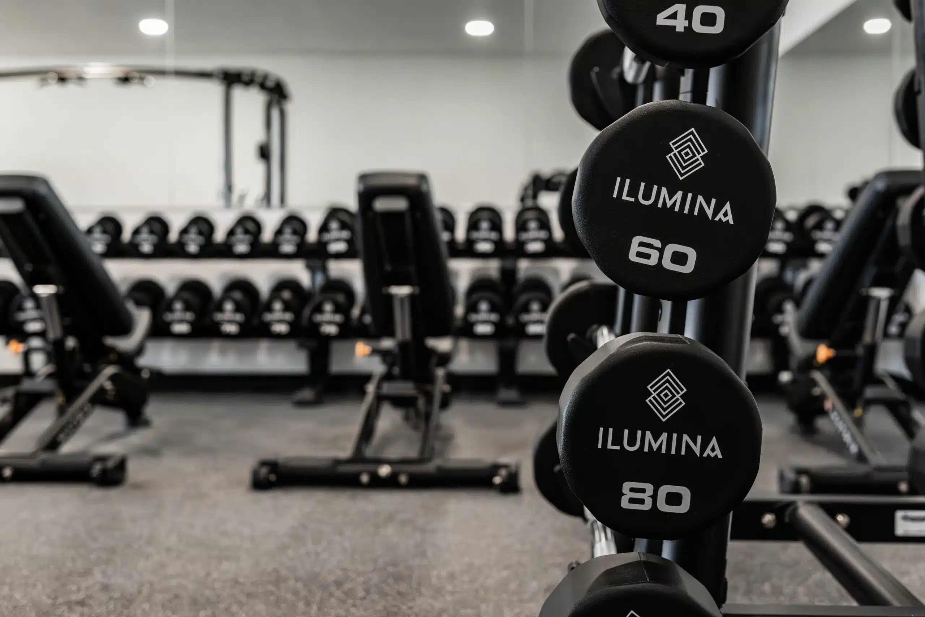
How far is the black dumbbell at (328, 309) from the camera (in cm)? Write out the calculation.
Edges: (329, 279), (329, 339)
Actual size: about 29.1 cm
Size in pixels = 339 - 279 = 60 px
Focal length: about 740 px
Distance from the camera = focal length * actual size / size in pixels = 740 * 29.1 / 60 = 358.9 cm
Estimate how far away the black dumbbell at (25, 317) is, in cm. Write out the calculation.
Edges: (26, 294), (26, 336)
Actual size: about 18.2 cm
Size in pixels = 336 - 294 = 42 px
Distance from the camera = focal length * actual size / size in pixels = 740 * 18.2 / 42 = 320.7 cm
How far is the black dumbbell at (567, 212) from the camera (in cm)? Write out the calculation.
Edges: (571, 170), (581, 255)
Actual size: about 17.1 cm
Size in pixels = sqrt((581 - 571)^2 + (255 - 170)^2) = 86 px
Distance from the camera = focal length * actual size / size in pixels = 740 * 17.1 / 86 = 147.1 cm
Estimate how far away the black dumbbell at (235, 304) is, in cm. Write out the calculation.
Edges: (234, 280), (234, 336)
Actual size: about 28.6 cm
Size in pixels = 336 - 280 = 56 px
Distance from the camera = focal length * actual size / size in pixels = 740 * 28.6 / 56 = 377.9 cm
